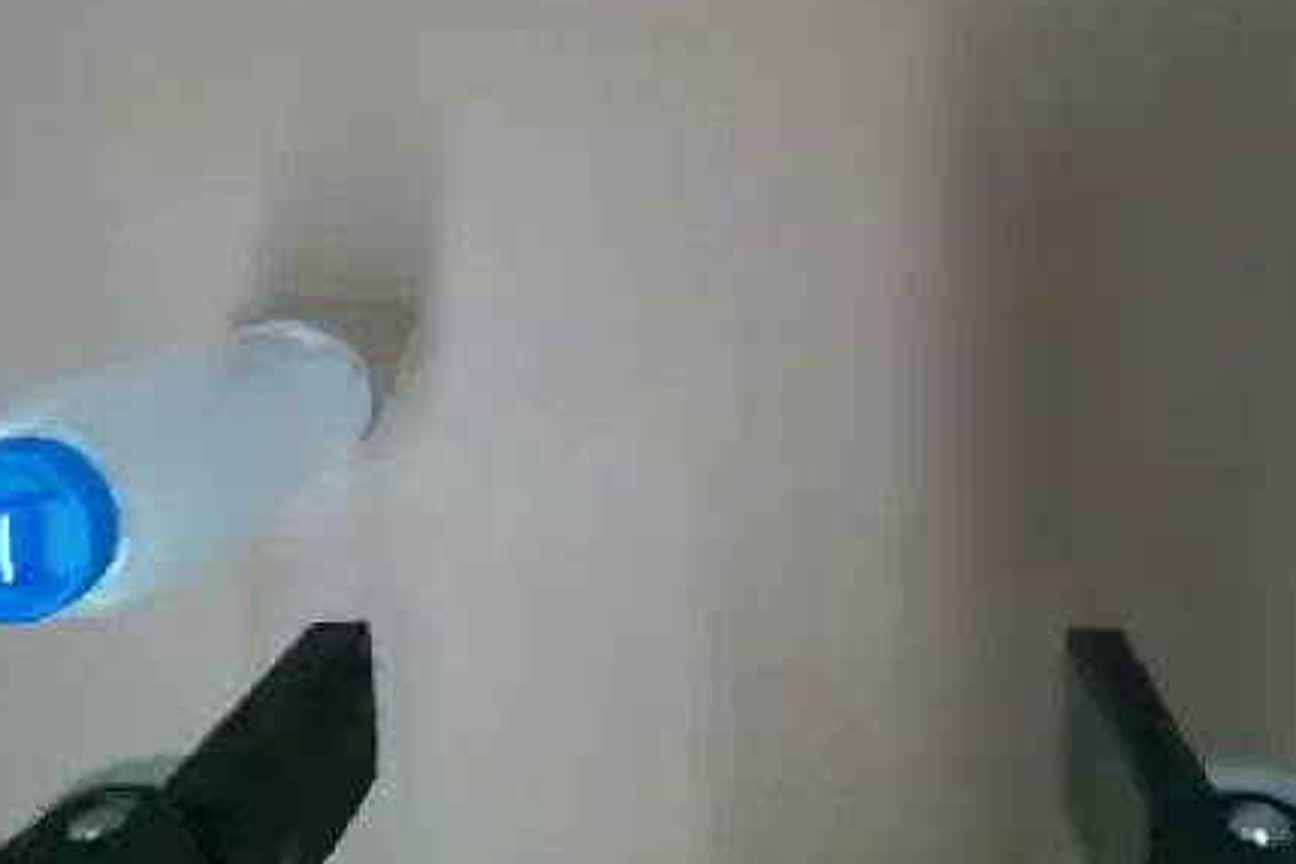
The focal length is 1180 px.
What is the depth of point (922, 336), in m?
0.64
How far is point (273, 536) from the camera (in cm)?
63.3
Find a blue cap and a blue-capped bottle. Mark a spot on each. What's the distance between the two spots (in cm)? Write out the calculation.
Blue cap: pixel (13, 527), depth ≈ 39.1 cm
Blue-capped bottle: pixel (128, 475), depth ≈ 42.4 cm
Gap in the image plane ≈ 2.3 cm
Depth gap = 42.4 − 39.1 = 3.3 cm
Total distance = √(gap in the image plane² + depth gap²) = √(2.3² + 3.3²) = 4.0 cm
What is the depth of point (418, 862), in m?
0.65
